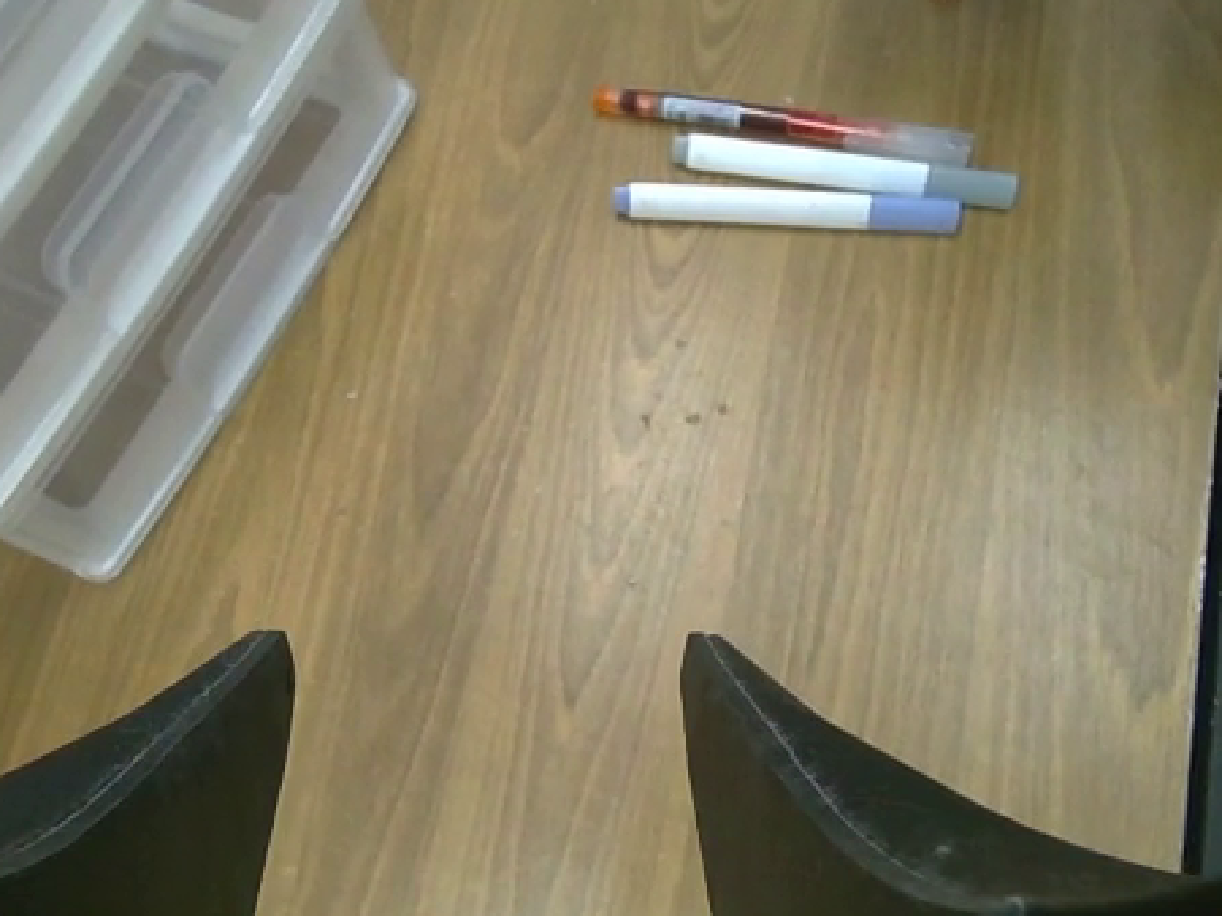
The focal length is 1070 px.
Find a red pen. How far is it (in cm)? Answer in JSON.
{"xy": [892, 139], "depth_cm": 38.1}
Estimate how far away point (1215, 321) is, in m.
0.347
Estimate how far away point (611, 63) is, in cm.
42.5
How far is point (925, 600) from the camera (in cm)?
33.7
